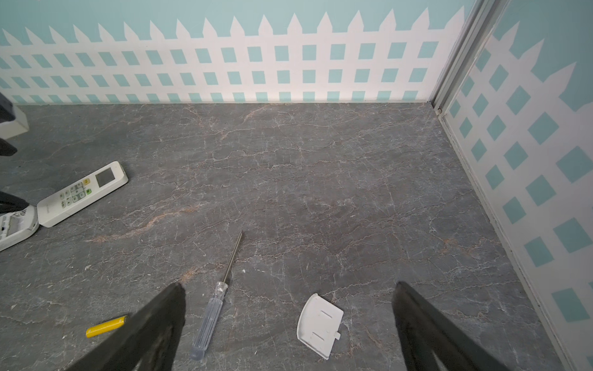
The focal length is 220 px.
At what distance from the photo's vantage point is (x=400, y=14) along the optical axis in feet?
1.293

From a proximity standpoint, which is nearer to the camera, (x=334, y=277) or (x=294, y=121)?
(x=334, y=277)

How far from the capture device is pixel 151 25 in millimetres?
428

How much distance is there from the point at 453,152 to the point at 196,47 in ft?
1.832

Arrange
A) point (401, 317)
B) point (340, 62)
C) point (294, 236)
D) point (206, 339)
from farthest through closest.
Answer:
point (340, 62)
point (294, 236)
point (206, 339)
point (401, 317)

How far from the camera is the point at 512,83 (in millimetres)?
341

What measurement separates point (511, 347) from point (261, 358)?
267 mm

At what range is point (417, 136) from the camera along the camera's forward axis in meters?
0.423

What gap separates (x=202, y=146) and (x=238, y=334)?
0.320 meters

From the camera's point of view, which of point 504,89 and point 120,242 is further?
point 504,89

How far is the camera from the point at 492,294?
0.892ft

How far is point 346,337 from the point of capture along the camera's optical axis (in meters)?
0.252

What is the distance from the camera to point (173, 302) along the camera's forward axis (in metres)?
0.087

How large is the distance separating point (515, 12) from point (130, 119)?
0.758 meters

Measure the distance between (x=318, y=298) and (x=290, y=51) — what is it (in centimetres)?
44.2

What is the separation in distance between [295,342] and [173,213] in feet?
0.834

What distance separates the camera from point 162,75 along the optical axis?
51.0cm

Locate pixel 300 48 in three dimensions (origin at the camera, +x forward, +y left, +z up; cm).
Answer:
(44.7, -0.7, 27.5)

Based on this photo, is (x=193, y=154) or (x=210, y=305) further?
(x=193, y=154)

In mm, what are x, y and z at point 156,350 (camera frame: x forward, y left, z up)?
(80, 52, -57)

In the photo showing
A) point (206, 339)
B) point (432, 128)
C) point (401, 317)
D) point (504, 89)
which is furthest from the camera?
point (432, 128)

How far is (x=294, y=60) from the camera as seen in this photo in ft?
1.535

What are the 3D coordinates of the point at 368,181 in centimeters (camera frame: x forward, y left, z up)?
(36.9, -12.1, 0.7)
